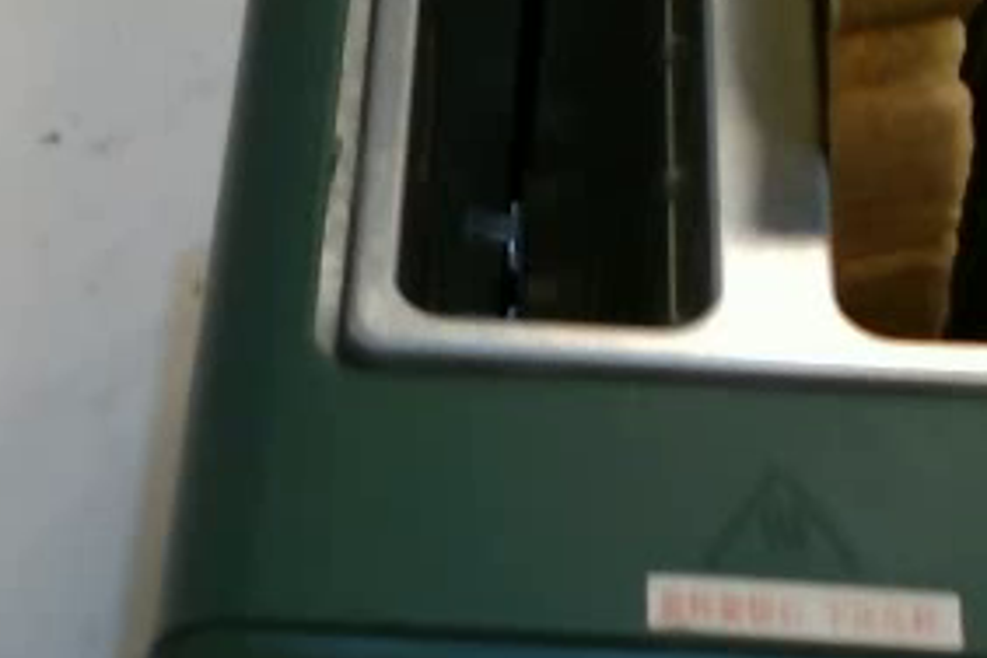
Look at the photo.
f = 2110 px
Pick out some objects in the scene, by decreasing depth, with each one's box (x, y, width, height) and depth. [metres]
1. bread slice: [836, 245, 120, 95]; 0.255 m
2. bread slice: [830, 18, 143, 241]; 0.239 m

